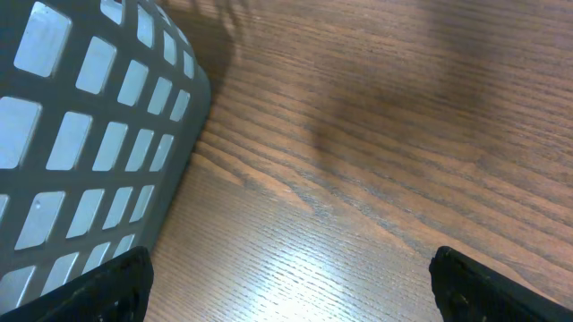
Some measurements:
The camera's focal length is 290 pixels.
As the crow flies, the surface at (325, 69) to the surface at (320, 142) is 6 centimetres.
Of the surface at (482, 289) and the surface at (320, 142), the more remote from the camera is the surface at (320, 142).
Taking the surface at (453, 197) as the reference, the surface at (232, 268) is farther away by 3 centimetres.
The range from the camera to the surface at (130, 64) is 13 centimetres.
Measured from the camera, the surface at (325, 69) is 22 centimetres away.
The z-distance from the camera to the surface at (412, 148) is 20 centimetres.
